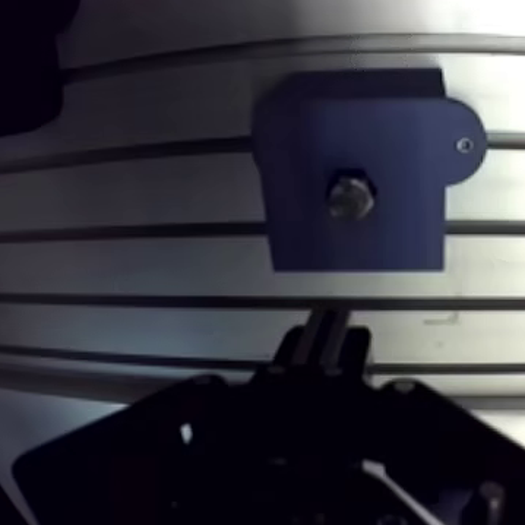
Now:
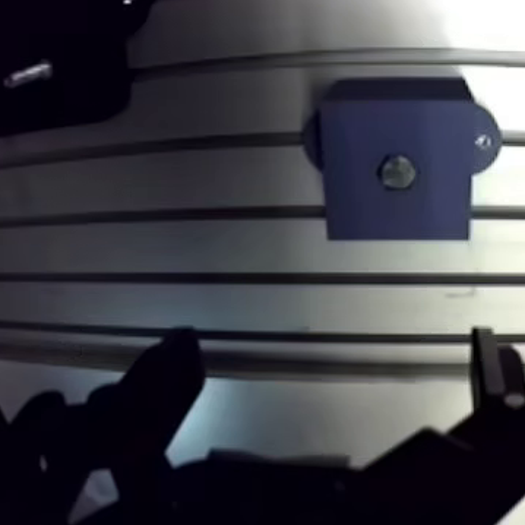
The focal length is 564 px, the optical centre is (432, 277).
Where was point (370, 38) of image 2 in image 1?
[328, 24]
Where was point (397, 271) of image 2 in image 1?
[367, 294]
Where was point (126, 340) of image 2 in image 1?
[86, 365]
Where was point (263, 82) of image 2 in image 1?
[206, 80]
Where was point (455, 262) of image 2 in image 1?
[433, 285]
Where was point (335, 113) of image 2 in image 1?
[273, 118]
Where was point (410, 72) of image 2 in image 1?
[375, 63]
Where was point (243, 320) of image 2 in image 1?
[200, 347]
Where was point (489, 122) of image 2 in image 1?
[472, 121]
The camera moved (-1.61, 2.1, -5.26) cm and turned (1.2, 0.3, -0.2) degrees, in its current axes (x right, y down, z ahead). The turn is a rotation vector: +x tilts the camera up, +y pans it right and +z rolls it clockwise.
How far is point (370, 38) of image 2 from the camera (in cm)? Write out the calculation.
In image 1: (328, 24)
Lens distortion: too large to triangulate
Estimated depth ≈ 30.5 cm
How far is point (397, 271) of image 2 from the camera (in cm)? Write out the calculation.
In image 1: (367, 294)
Lens distortion: small
Corrected for the turn = (367, 294) rotated by (-1.2, -0.3, 0.2) degrees = (364, 306)
Disparity in y = 306 − 271 = 35 px
Pixels from centre = 306 − 277 = 29 px
Depth = (focal length × move down − pixels from centre × move ahead) / disparity = (564 × 2.1 − 29 × (-5.26)) / 35 = (1184.4 − (-152.54)) / 35 = 1336.94 / 35 = 38.2 cm
